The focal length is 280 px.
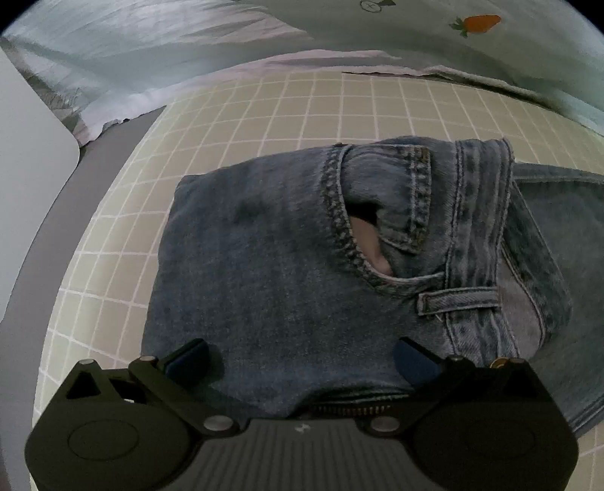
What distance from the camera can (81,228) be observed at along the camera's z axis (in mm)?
257

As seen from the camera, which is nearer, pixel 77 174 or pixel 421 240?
pixel 421 240

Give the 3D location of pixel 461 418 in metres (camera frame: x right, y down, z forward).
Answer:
(0.039, 0.036, 0.056)

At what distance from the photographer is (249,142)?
259 millimetres

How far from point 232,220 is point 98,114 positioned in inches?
18.82

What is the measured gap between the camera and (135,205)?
0.813 feet

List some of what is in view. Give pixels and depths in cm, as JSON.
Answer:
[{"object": "jeans", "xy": [286, 264], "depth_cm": 16.2}, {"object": "gridded mat", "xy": [264, 113], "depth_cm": 28.2}]

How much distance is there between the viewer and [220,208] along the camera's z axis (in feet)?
0.59

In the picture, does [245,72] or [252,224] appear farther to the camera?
[245,72]

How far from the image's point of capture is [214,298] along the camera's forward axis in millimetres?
165

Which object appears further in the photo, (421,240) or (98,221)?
(98,221)

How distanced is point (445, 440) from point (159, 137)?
0.40 meters

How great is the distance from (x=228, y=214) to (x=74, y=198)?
0.32 metres

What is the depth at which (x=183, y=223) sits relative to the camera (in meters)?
0.18

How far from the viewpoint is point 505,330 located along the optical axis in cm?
13.2

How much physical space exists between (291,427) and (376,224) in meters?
0.12

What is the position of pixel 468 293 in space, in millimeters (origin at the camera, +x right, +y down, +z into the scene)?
(91, 10, 137)

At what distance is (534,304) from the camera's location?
0.14 meters
